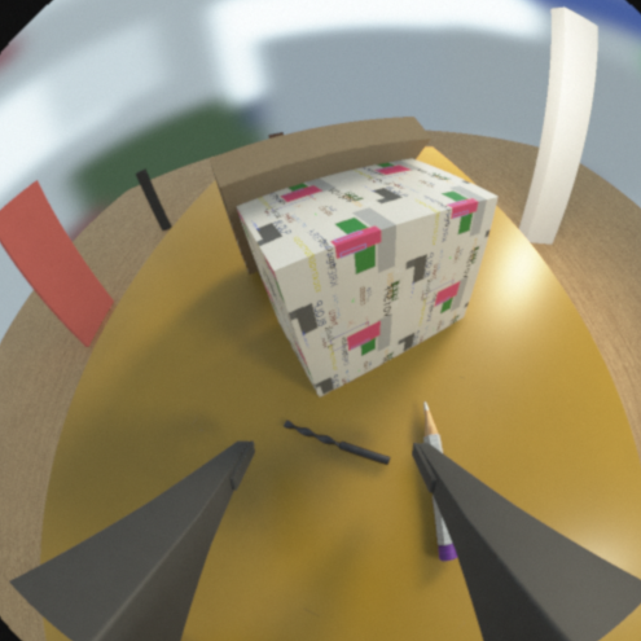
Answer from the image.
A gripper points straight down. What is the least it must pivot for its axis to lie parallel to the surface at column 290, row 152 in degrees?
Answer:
53°
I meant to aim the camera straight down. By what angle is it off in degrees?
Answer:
42°
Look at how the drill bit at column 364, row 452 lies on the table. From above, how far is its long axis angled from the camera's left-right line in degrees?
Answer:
25°
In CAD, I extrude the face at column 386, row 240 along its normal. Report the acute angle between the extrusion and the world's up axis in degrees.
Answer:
90°
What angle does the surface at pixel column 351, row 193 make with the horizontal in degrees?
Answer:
0°
